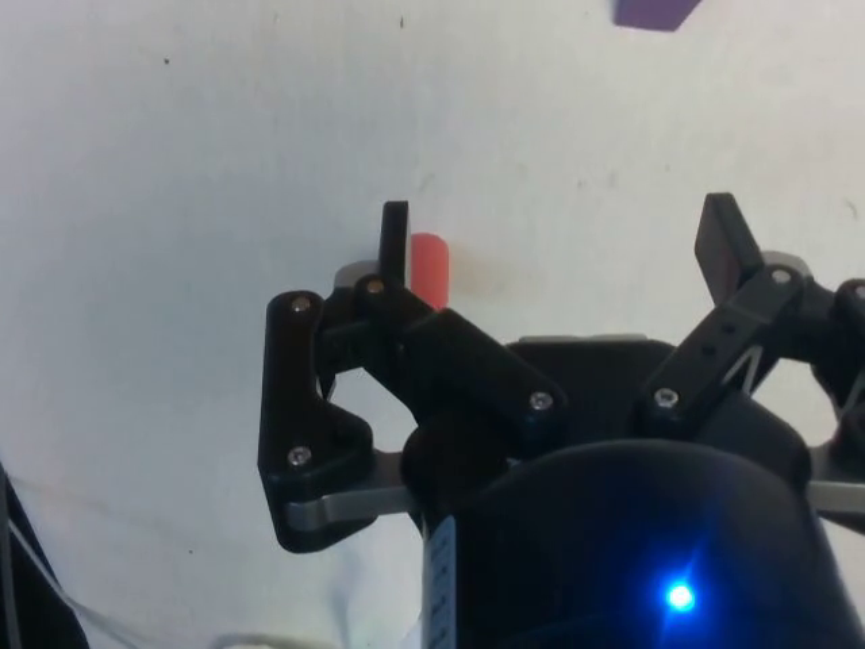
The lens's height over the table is 38 cm.
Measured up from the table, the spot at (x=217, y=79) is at 0 cm.
